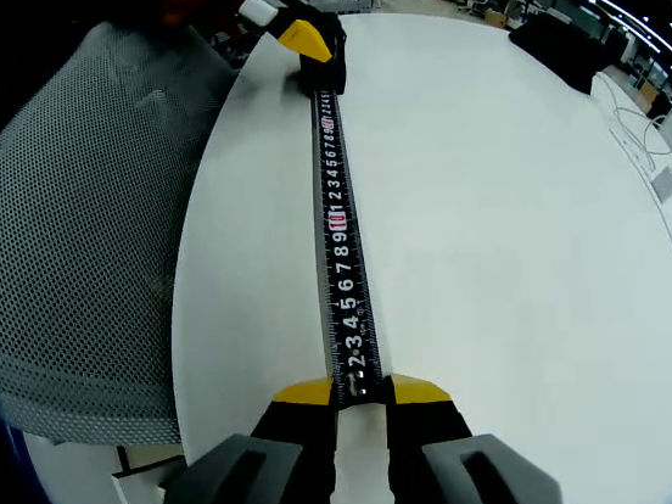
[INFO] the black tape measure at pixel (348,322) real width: 2.4 cm
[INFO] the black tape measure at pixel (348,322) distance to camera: 12.6 cm
